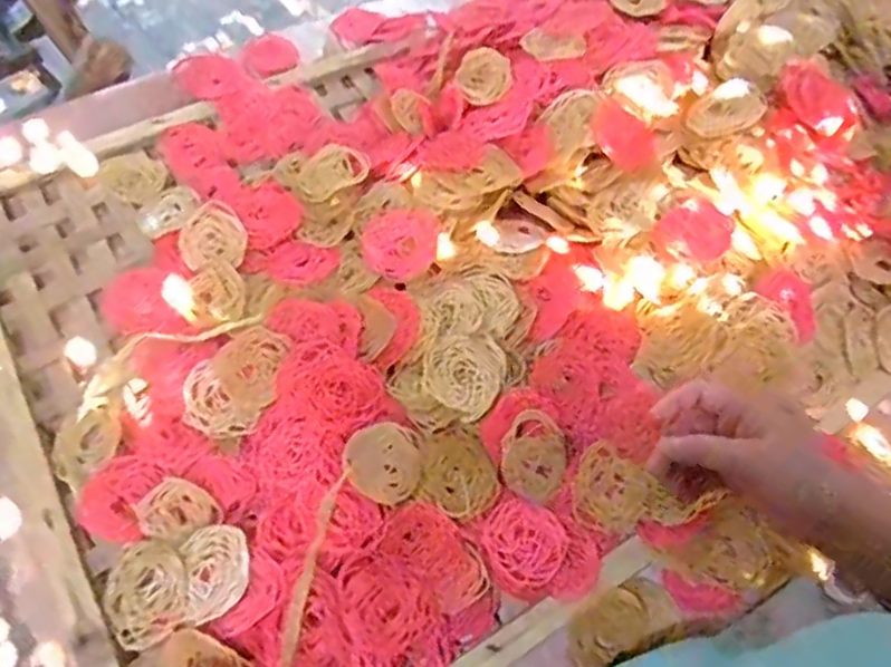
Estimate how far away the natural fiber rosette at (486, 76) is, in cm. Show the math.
Edges: (483, 47), (483, 106)
Real size ≈ 5.8 cm
Size in the image = 106 - 47 = 59 px
Focal length ≈ 680 px
Depth = focal length × real size / size in the image = 680 × 5.8 / 59 = 66.8 cm
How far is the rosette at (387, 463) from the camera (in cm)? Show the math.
Edges: (384, 421), (384, 505)
Real size ≈ 6.4 cm
Size in the image = 505 - 421 = 84 px
Depth = focal length × real size / size in the image = 680 × 6.4 / 84 = 51.8 cm
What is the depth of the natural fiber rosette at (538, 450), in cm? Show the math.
Edges: (533, 409), (533, 502)
Real size ≈ 7.4 cm
Size in the image = 502 - 409 = 93 px
Depth = focal length × real size / size in the image = 680 × 7.4 / 93 = 54.1 cm
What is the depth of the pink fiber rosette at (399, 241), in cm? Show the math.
Edges: (359, 242), (437, 242)
Real size ≈ 6.9 cm
Size in the image = 437 - 359 = 78 px
Depth = focal length × real size / size in the image = 680 × 6.9 / 78 = 60.2 cm
